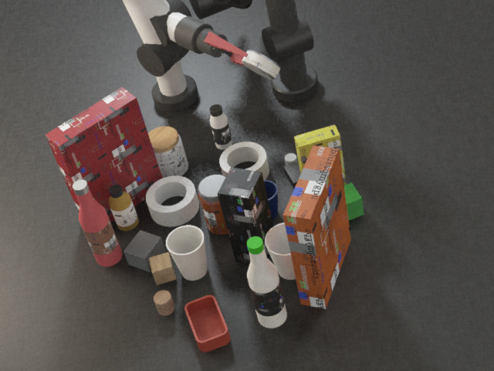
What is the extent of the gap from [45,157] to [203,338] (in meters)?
0.74

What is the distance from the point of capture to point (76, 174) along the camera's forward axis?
2026 mm

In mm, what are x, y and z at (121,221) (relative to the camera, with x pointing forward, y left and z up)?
(2119, 285, -81)

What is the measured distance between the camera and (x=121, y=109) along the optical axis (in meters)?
2.02

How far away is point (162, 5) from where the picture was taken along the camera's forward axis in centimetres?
225.8

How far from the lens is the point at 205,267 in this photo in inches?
78.80

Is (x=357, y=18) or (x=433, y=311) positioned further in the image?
(x=357, y=18)

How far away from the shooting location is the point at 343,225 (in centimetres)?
193.8

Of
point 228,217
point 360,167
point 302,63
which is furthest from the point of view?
point 302,63

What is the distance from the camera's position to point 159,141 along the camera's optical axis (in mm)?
2174

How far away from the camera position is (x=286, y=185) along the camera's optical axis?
2.16m

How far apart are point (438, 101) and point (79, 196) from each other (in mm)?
910

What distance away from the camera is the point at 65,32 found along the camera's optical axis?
274.3 centimetres

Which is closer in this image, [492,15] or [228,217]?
[228,217]

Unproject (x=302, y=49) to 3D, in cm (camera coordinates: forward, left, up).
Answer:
(226.8, -13.4, 33.1)

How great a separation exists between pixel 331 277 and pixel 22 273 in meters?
0.70

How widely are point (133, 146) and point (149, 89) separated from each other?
432 millimetres
